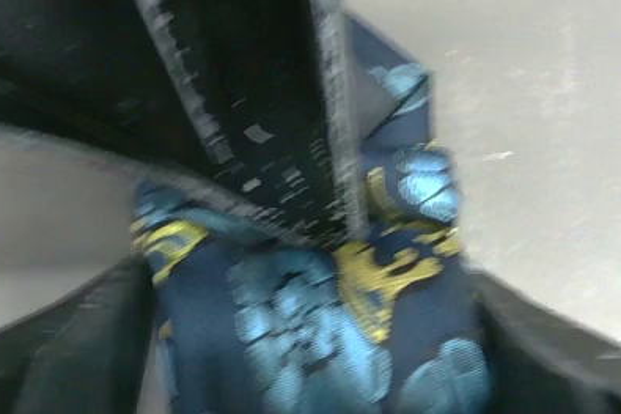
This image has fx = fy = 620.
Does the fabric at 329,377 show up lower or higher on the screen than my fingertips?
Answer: Lower.
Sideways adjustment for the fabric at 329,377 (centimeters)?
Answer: Right by 0.6 centimeters.
